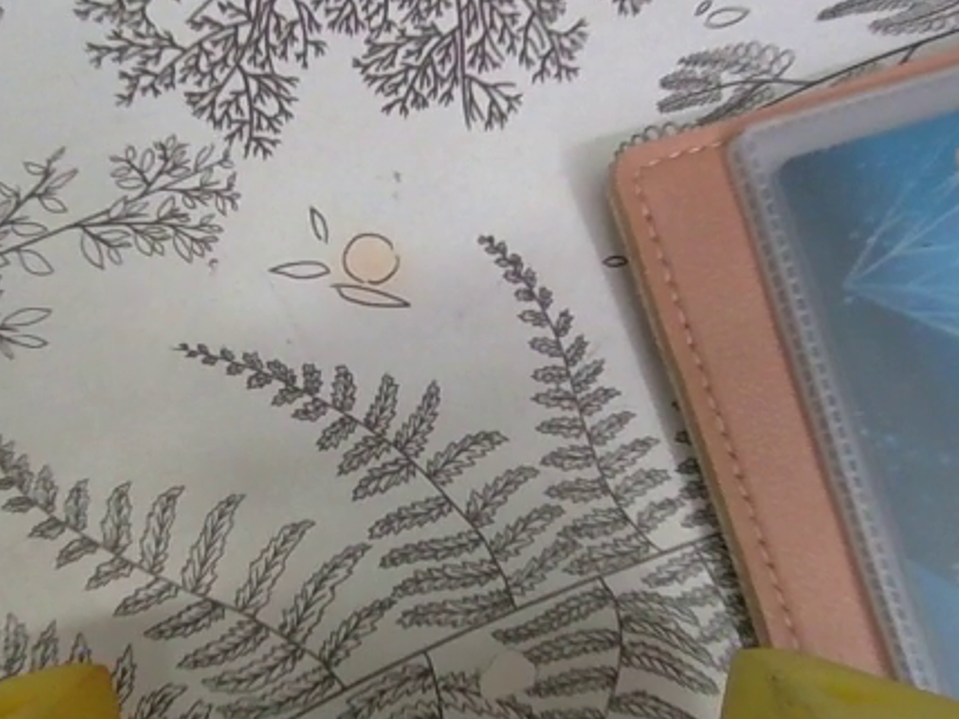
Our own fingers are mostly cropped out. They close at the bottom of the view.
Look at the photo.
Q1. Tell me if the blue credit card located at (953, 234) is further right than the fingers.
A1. yes

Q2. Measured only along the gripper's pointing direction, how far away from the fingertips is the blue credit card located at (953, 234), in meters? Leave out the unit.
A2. 0.040

